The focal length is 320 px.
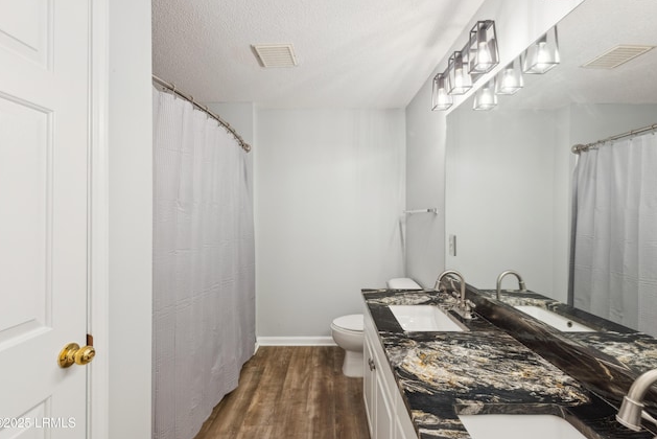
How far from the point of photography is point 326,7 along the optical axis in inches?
67.3

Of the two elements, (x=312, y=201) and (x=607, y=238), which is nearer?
(x=607, y=238)

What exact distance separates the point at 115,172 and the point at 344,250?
2388mm

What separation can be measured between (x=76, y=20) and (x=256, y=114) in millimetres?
2315

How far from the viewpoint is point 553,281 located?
1.24 meters

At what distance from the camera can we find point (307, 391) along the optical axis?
2.40m

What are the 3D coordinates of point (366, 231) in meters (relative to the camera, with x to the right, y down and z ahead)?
(0.38, 0.12, 3.28)

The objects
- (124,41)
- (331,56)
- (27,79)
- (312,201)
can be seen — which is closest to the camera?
(27,79)

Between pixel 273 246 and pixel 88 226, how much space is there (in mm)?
2295

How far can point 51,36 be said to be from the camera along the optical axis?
2.93 ft

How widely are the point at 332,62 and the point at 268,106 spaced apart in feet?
3.52

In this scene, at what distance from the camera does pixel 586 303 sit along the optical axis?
3.53 ft

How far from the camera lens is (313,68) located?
239cm

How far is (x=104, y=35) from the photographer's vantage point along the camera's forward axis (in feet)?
3.45

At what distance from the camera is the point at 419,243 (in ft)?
9.16

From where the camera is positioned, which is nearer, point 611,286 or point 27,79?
point 27,79

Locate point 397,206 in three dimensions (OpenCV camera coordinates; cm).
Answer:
(70, -13, 327)

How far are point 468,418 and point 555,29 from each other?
53.5 inches

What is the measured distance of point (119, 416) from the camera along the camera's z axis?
1.13 meters

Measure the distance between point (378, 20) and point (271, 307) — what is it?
2650 millimetres

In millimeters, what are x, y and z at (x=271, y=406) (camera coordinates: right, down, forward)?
(-397, 1285, 2211)

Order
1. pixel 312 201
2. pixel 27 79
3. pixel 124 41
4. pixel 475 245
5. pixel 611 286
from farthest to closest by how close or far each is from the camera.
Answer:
1. pixel 312 201
2. pixel 475 245
3. pixel 124 41
4. pixel 611 286
5. pixel 27 79

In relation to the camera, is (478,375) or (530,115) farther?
(530,115)
